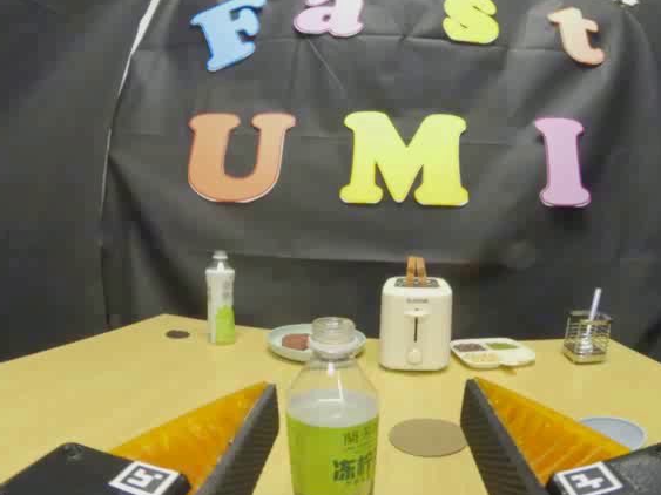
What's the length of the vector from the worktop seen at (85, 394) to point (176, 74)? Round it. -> About 1.03 meters
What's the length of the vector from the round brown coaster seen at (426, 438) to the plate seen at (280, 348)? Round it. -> About 0.36 meters
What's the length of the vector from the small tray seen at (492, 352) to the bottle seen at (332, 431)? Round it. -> About 0.56 meters
